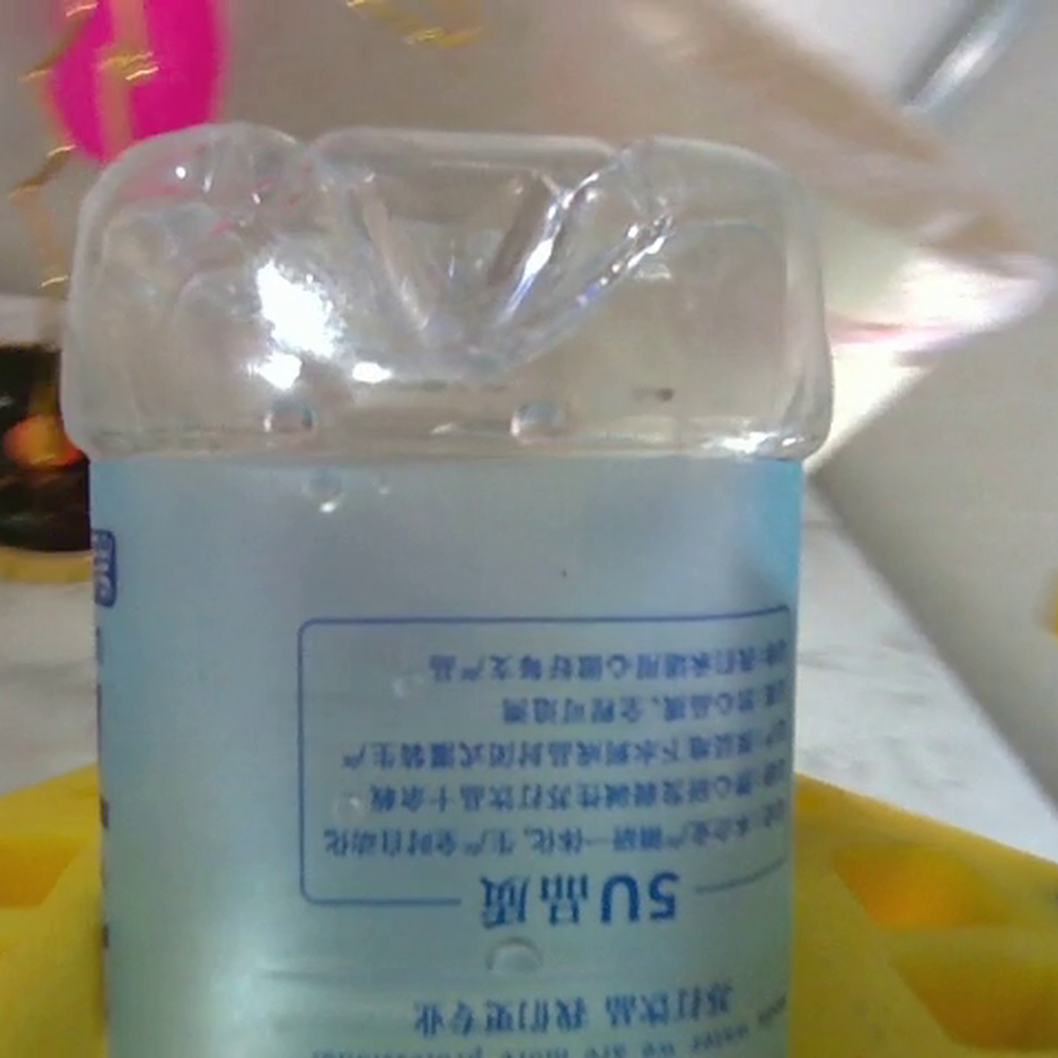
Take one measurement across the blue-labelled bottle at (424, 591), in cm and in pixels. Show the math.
Actual span ≈ 4.7 cm
Endpoints: (95, 591), (796, 591)
Apparent span = 796 - 95 = 701 px
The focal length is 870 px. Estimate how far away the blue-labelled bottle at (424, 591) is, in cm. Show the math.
Distance from the camera = focal length · actual span / apparent span = 870 · 4.7 / 701 = 5.8 cm
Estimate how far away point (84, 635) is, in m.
0.415
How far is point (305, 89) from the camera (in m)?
0.534
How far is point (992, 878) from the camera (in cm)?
6.7
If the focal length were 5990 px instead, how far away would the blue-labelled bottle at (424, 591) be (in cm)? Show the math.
Distance from the camera = focal length · actual span / apparent span = 5990 · 4.7 / 701 = 40.2 cm
